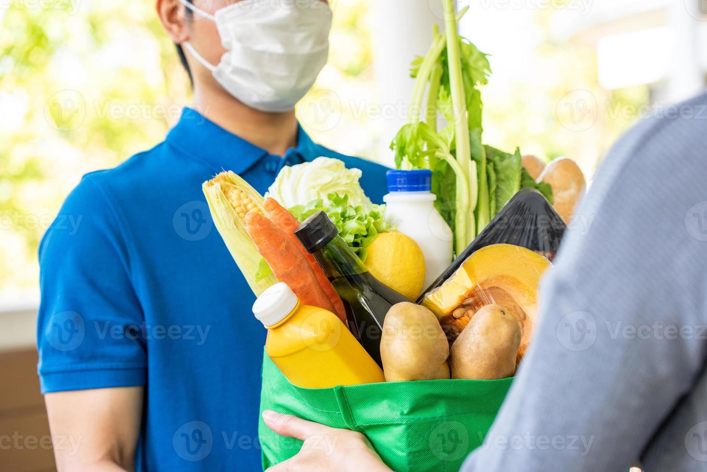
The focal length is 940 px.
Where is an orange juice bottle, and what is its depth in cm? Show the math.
Location: (311, 343)
Endpoints: (256, 300), (373, 382)
Apparent span = √((373 - 256)² + (382 - 300)²) = 143 px
True span ≈ 13.5 cm
Depth = focal length · true span / apparent span = 940 · 13.5 / 143 = 88.7 cm
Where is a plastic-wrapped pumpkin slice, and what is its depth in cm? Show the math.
Location: (491, 287)
Endpoints: (430, 309), (549, 266)
Apparent span = √((549 - 430)² + (309 - 266)²) = 127 px
True span ≈ 12.7 cm
Depth = focal length · true span / apparent span = 940 · 12.7 / 127 = 94.0 cm
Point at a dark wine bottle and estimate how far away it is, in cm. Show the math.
Location: (350, 282)
Endpoints: (312, 216), (381, 365)
Apparent span = √((381 - 312)² + (365 - 216)²) = 164 px
True span ≈ 16.7 cm
Depth = focal length · true span / apparent span = 940 · 16.7 / 164 = 95.7 cm
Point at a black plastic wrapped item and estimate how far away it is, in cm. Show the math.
Location: (516, 230)
Endpoints: (417, 301), (554, 210)
Apparent span = √((554 - 417)² + (301 - 210)²) = 164 px
True span ≈ 17.6 cm
Depth = focal length · true span / apparent span = 940 · 17.6 / 164 = 100.9 cm
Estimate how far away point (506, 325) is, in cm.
86.4
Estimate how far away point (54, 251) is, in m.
1.158
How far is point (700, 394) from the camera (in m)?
0.674
